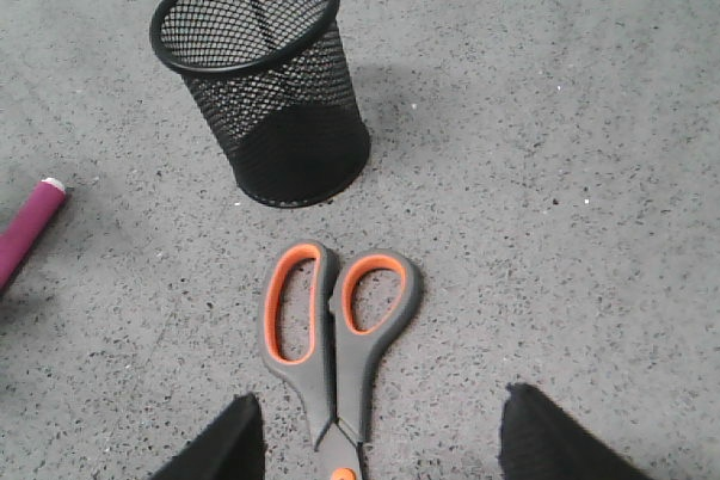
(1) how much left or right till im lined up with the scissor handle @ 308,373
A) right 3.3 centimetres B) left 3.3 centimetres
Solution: B
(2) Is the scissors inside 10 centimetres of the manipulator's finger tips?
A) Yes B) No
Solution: B
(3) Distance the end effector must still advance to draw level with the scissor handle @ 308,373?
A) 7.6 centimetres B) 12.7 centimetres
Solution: B
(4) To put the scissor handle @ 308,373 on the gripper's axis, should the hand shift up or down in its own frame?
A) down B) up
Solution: A
